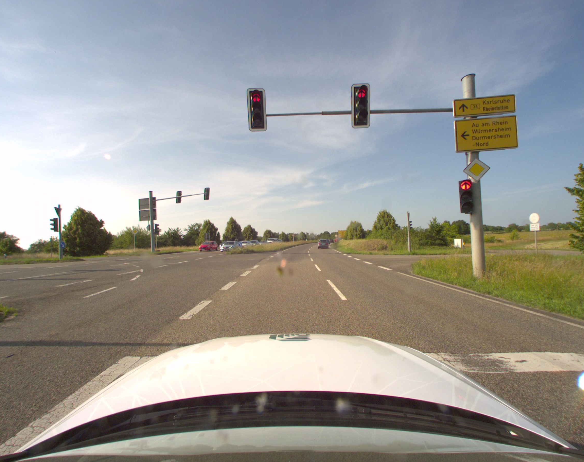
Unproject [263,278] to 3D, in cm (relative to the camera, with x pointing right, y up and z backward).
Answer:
(-115, -188, -985)

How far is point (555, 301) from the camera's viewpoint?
5523 mm

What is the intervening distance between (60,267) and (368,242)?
30.3m

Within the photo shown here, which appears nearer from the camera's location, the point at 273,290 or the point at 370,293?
the point at 370,293

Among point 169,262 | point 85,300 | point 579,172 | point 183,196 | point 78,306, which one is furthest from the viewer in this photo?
point 183,196

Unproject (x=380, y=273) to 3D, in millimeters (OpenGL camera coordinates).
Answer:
(3979, -1900, -11298)

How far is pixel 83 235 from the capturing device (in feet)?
120

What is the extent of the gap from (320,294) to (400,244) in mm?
24859

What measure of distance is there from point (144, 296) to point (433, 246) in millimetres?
29058

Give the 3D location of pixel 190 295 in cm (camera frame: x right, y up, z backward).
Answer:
(-285, -179, -686)

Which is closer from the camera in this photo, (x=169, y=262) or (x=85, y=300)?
(x=85, y=300)

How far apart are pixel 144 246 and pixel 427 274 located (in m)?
61.9

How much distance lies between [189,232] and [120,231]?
59.8 ft

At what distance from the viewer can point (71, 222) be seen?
124 feet

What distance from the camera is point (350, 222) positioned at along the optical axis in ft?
253

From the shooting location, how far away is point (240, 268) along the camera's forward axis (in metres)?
13.3

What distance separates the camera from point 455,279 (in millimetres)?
8710

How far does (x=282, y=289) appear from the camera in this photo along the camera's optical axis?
776 cm

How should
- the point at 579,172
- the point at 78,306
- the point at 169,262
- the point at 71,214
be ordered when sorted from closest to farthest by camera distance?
the point at 78,306 → the point at 579,172 → the point at 169,262 → the point at 71,214

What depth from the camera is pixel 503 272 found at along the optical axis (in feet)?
28.7

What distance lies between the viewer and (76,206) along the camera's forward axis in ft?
126

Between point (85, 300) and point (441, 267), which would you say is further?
point (441, 267)

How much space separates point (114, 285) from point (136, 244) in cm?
5667
